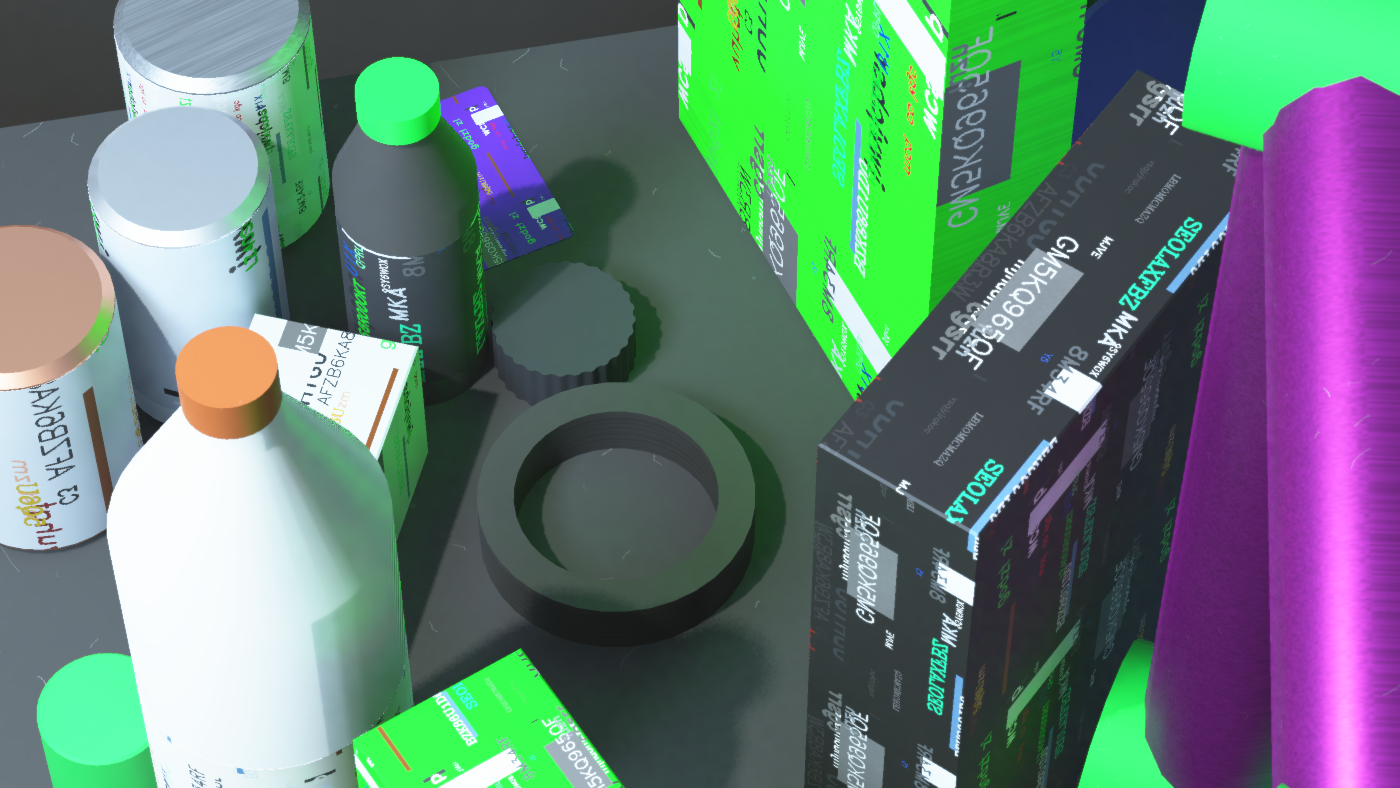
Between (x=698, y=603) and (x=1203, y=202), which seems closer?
(x=1203, y=202)

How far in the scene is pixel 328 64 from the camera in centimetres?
215.5

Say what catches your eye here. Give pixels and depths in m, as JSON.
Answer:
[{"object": "bottle", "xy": [412, 228], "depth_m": 1.523}, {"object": "can", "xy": [184, 237], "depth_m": 1.507}]

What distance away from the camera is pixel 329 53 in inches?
84.59

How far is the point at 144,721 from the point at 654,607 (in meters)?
0.230

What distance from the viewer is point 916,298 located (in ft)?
4.915

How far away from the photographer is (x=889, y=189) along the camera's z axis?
4.863ft

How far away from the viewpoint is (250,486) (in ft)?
4.108

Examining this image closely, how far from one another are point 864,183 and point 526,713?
11.56 inches

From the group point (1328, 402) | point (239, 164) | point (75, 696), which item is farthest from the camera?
point (239, 164)

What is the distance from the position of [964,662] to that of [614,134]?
456 millimetres

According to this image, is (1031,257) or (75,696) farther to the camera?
(75,696)

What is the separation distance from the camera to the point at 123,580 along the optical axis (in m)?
1.286

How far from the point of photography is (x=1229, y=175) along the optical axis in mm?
1313

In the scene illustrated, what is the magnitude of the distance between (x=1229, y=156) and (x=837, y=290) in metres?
0.289

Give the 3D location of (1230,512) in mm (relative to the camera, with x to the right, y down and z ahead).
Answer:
(154, 34, 1221)

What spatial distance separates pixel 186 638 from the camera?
4.203ft

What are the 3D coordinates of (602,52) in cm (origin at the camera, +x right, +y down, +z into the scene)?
(-4.0, -13.9, 171.6)
